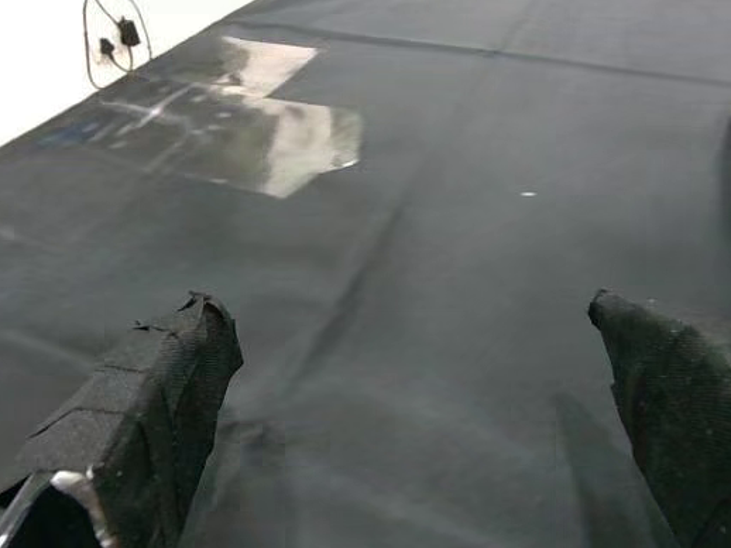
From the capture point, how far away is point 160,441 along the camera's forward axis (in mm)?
73

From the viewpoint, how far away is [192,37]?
30.7 cm

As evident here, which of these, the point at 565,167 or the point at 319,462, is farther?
the point at 565,167

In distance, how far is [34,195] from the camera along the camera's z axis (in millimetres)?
203

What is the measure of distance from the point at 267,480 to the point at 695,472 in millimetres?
78

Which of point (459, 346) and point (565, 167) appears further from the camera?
point (565, 167)

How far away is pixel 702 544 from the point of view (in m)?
0.073

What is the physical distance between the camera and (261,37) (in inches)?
11.90

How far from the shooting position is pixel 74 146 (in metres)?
0.227

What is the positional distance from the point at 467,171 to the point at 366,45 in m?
0.122

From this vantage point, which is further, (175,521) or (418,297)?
(418,297)

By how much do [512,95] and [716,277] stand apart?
12.1 centimetres

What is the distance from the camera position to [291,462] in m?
0.121

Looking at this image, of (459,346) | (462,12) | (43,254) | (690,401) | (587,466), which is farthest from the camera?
(462,12)

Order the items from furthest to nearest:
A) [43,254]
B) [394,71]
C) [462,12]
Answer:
[462,12] > [394,71] > [43,254]

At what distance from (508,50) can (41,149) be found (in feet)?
0.688

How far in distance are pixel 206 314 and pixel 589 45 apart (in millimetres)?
252

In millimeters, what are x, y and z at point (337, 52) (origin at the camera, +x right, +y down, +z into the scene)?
(-14, -110, 284)

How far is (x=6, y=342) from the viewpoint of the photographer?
152 mm

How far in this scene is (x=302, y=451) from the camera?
0.123m

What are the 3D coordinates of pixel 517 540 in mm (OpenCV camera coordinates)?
(28, 50, 107)

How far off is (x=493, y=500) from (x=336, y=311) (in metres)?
0.063

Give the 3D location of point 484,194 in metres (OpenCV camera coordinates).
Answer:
(0.040, -0.027, 0.192)
